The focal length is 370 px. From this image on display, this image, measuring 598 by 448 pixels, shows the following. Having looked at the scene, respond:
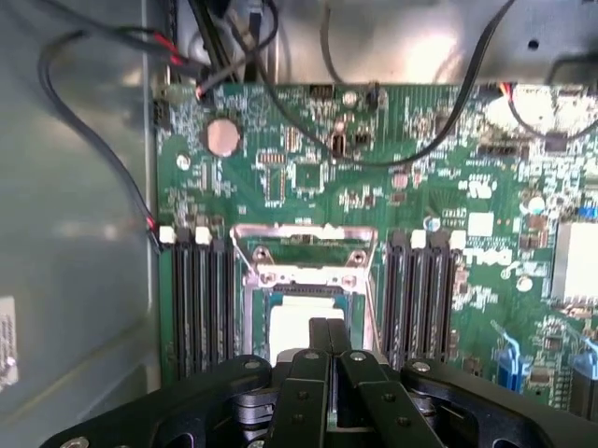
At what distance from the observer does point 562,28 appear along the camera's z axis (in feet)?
0.66

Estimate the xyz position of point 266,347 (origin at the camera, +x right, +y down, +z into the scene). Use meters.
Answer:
(-0.019, 0.072, 0.221)

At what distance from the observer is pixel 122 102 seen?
0.603 feet

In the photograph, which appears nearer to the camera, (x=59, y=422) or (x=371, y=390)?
(x=371, y=390)

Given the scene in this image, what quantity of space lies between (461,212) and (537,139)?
0.181 ft

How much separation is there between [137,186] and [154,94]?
0.176 ft

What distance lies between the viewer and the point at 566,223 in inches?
7.74

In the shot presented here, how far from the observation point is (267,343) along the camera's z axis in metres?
0.22

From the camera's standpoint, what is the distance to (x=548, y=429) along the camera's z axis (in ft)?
0.24

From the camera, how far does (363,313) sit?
21.2cm

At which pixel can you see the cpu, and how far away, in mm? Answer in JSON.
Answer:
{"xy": [291, 322], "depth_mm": 212}

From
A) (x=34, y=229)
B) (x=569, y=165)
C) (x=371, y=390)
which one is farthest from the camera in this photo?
(x=569, y=165)

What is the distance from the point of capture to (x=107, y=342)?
179mm

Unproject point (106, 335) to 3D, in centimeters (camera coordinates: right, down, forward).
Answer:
(-9.3, 5.2, 17.7)

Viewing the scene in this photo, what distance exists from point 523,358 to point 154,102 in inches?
9.81

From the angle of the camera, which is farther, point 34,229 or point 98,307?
point 98,307

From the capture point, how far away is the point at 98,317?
170mm

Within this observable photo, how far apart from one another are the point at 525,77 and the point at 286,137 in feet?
0.46
